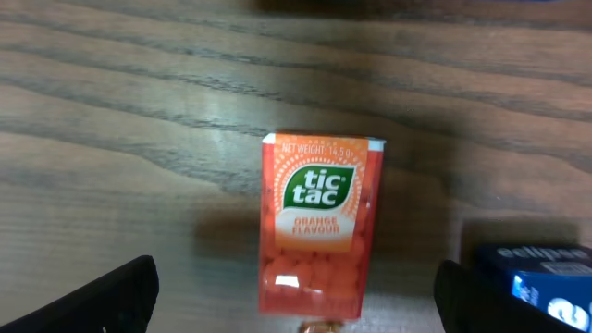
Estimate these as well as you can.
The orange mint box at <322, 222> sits 10.2cm from the camera.
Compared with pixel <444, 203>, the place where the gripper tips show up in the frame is lower.
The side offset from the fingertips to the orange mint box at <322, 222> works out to 1.0cm right.
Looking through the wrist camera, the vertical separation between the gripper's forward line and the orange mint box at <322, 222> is 1.3cm up.
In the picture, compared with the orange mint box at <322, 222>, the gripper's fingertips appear lower.
